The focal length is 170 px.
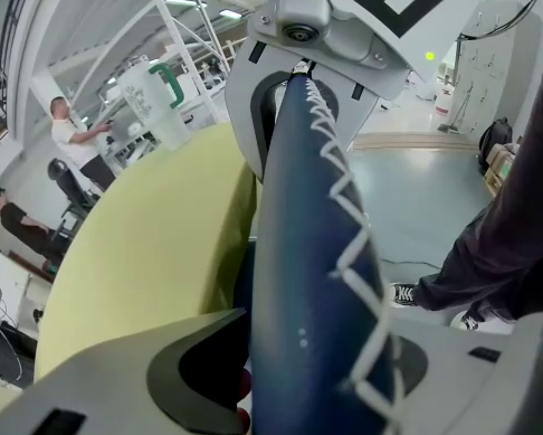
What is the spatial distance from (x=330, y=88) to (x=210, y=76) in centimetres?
184.1

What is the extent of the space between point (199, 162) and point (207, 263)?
0.683 feet

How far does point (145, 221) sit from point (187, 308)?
176mm

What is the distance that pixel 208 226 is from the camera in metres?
0.17

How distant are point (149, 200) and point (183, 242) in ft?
0.56

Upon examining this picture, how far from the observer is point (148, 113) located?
0.30 meters

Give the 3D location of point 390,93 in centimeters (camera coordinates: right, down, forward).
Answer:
(8.6, -9.4, 9.2)

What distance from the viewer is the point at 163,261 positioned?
0.542 feet

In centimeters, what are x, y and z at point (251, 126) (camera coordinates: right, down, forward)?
(-1.6, -7.1, 12.5)

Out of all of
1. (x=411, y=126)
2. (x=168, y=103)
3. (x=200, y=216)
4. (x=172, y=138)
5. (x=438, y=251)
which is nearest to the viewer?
(x=200, y=216)

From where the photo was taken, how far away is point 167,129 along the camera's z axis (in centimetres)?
34.3

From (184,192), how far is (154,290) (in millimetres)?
142

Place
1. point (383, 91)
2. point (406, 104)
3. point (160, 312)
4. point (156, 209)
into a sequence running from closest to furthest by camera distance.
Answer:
point (383, 91), point (160, 312), point (156, 209), point (406, 104)

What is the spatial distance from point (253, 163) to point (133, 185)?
0.41 meters

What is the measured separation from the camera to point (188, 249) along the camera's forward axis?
162mm

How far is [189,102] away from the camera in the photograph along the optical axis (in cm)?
114.2

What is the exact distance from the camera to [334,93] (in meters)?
0.10

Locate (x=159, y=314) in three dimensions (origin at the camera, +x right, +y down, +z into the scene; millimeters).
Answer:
(-104, 86, 126)

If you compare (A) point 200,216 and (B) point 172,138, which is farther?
(B) point 172,138

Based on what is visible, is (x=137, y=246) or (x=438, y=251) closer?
(x=137, y=246)

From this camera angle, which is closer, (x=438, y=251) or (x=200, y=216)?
(x=200, y=216)

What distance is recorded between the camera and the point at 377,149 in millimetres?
1389

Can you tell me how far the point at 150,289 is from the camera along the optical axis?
0.15m
